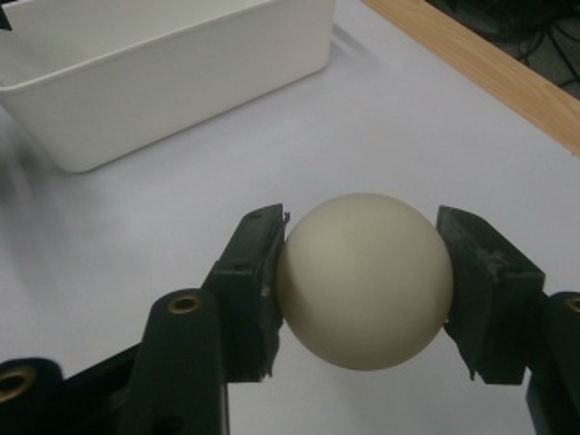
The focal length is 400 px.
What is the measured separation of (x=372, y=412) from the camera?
23.2 centimetres

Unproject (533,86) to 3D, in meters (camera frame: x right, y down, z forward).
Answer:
(0.269, -0.145, 0.413)

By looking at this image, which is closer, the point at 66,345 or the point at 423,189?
the point at 66,345

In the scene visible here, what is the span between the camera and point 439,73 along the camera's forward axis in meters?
0.398

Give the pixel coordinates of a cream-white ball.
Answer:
[365, 263]

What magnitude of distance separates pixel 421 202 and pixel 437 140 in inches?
2.87

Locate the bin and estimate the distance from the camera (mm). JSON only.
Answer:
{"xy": [145, 89], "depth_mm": 304}

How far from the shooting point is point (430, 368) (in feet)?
0.800

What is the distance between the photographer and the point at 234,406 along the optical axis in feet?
0.781

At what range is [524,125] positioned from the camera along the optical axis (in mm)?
354

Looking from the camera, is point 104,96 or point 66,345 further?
point 104,96

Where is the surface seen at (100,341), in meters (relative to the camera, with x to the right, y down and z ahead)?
(-0.122, 0.080, 0.264)

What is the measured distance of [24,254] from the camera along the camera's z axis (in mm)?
301

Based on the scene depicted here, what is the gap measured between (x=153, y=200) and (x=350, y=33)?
0.939 ft

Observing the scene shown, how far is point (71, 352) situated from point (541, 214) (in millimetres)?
354

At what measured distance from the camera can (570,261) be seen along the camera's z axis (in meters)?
0.278

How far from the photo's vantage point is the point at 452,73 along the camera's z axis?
39.8 centimetres

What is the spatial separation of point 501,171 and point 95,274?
332 mm

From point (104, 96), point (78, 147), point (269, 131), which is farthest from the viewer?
point (269, 131)
